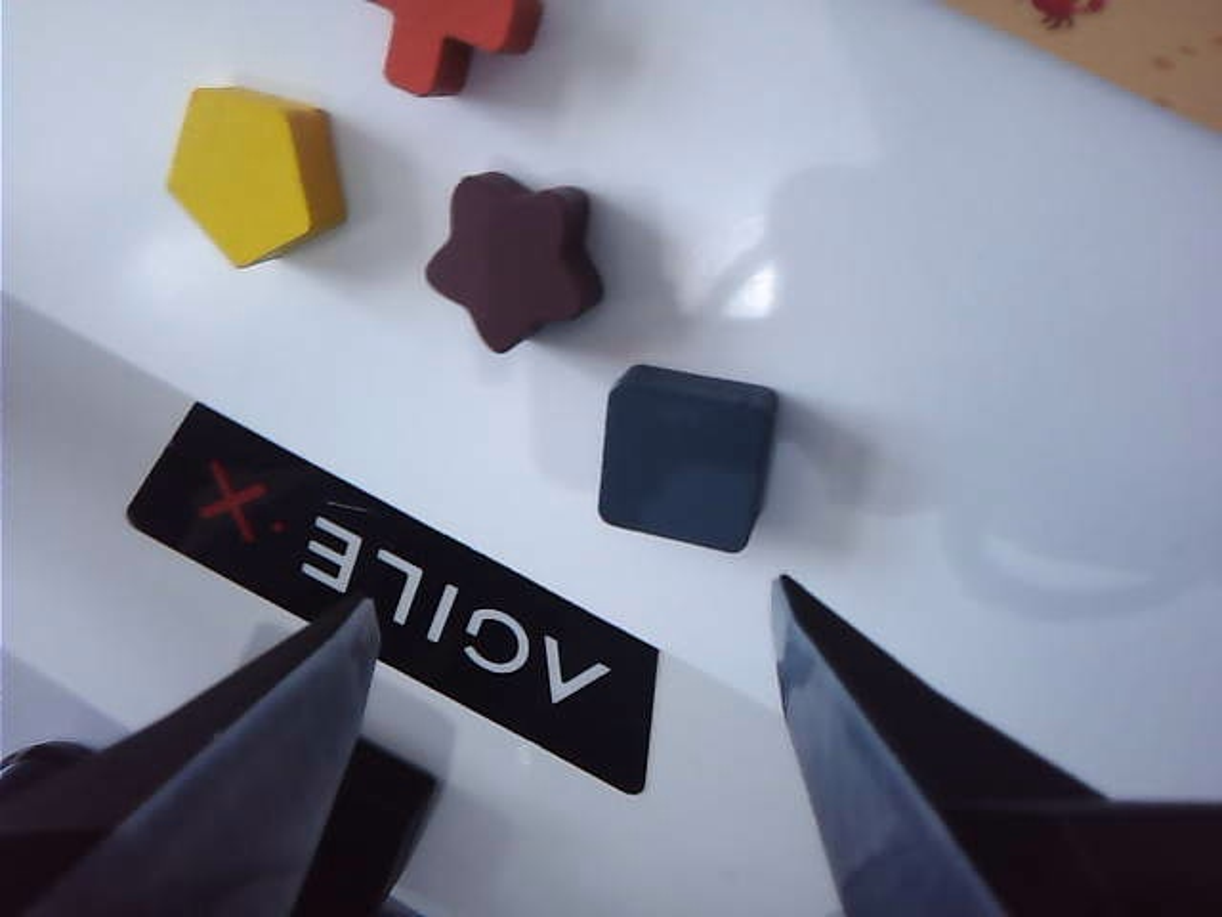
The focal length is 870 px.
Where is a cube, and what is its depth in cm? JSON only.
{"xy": [688, 457], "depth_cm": 16.2}
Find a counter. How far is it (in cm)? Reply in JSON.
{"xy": [993, 344], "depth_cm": 15.1}
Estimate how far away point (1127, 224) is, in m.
0.137
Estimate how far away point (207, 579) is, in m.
0.288
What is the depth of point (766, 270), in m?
0.158
